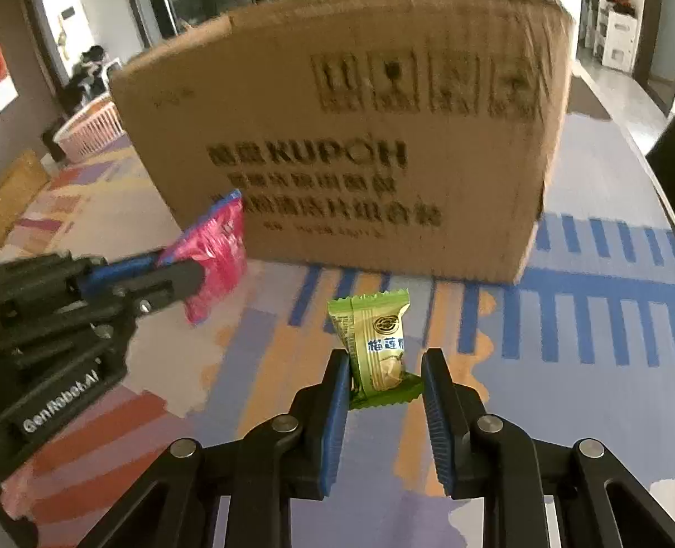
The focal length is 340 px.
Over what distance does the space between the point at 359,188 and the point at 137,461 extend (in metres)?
0.207

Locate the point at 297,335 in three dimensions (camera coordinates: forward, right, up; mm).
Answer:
(196, -24, -36)

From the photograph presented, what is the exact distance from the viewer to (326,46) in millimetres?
103

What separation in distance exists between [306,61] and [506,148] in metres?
0.082

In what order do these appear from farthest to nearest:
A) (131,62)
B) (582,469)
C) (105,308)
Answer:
(131,62) > (105,308) > (582,469)

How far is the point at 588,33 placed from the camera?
7.210 feet

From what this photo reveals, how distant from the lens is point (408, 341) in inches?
7.04

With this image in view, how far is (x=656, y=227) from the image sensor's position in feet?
0.581

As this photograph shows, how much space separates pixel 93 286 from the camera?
0.123 m

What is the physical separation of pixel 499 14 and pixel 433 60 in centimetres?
2.8

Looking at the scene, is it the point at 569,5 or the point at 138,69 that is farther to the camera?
the point at 569,5

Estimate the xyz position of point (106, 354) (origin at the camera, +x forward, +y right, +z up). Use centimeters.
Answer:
(9.1, -7.6, -2.6)

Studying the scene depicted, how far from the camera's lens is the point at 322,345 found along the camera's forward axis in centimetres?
18.9

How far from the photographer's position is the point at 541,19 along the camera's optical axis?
0.070 meters

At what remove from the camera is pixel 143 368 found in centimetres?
20.5

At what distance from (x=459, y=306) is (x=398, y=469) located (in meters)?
0.095

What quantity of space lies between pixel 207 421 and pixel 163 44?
0.239m

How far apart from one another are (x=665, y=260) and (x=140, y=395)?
37.5cm

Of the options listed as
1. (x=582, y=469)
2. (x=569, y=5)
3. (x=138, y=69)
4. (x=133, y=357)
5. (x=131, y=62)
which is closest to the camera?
(x=582, y=469)

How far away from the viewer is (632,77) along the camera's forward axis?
187.7 cm

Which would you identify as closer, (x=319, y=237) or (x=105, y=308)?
(x=105, y=308)

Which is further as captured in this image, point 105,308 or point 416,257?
point 416,257

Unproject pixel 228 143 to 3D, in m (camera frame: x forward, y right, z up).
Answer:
(0.154, -0.055, 0.063)
